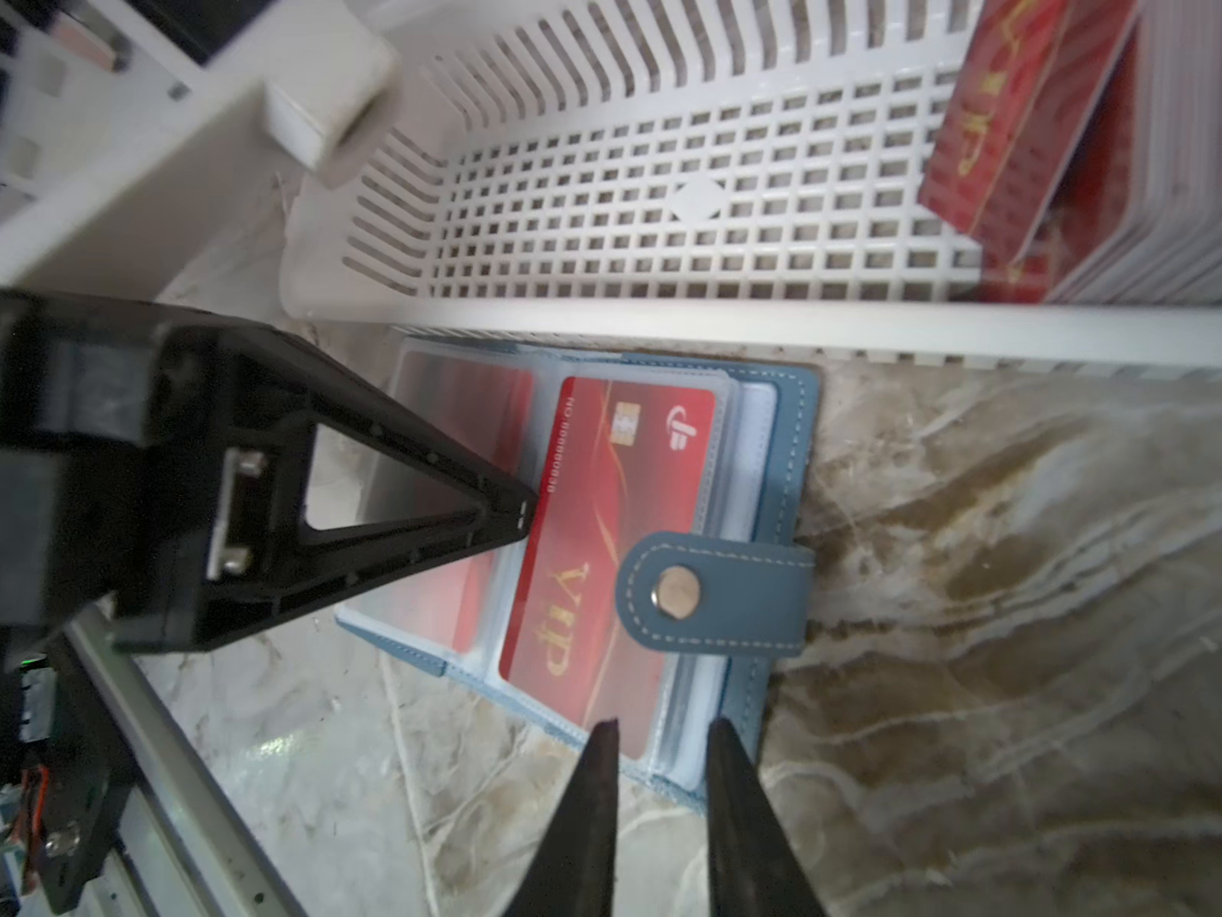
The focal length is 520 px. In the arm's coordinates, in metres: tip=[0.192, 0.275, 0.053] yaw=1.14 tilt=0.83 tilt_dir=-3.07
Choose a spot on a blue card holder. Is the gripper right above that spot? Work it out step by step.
Blue card holder: at (768, 444)
Going straight down, the gripper lands at: (718, 712)
Error right in the image ≈ 0.016 m
Error up in the image ≈ 0.059 m
Image right, in the arm's axes = (cos(yaw), sin(yaw)) = (cos(1.14), sin(1.14)) = (0.418, 0.909)
Image up, in the arm's axes = (-sin(yaw), cos(yaw)) = (-0.909, 0.418)
Move = error right * image right + error up * image up = 0.016 * (0.418, 0.909) + 0.059 * (-0.909, 0.418) = (-0.047, 0.039) m
Target = tip + move = (0.192, 0.275) + (-0.047, 0.039) = (0.145, 0.314) m
Distance to move = sqrt((-0.047)^2 + 0.039^2) = 0.061 m
Lined up (within 0.02 m)? 0.061 >= 0.02, so no
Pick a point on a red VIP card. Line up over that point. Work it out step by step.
Red VIP card: at (598, 539)
Going straight down, the gripper lands at: (718, 712)
Error right in the image ≈ -0.031 m
Error up in the image ≈ 0.039 m
Image right, in the arm's axes = (cos(yaw), sin(yaw)) = (cos(1.14), sin(1.14)) = (0.418, 0.909)
Image up, in the arm's axes = (-sin(yaw), cos(yaw)) = (-0.909, 0.418)
Move = error right * image right + error up * image up = -0.031 * (0.418, 0.909) + 0.039 * (-0.909, 0.418) = (-0.048, -0.012) m
Target = tip + move = (0.192, 0.275) + (-0.048, -0.012) = (0.144, 0.263) m
Distance to move = sqrt((-0.048)^2 + (-0.012)^2) = 0.049 m
Already lined up (within 0.02 m)? 0.049 >= 0.02, so no
